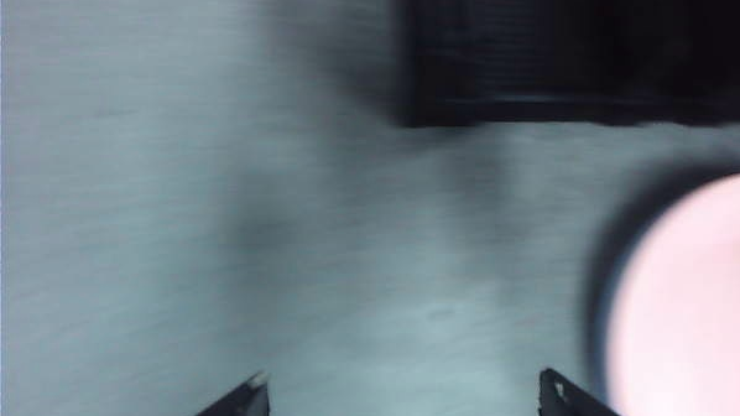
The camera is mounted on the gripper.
<question>Tell me the sideways offset of the pink plate near (705, 329) relative to the end effector.
1: left by 16cm
2: right by 16cm</question>
<answer>2</answer>
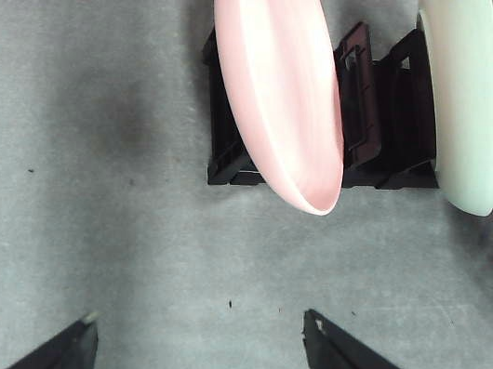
<question>Tell me the sideways offset of the green plate near (460, 93) relative to the end effector.
1: right by 16cm
2: left by 16cm</question>
<answer>1</answer>
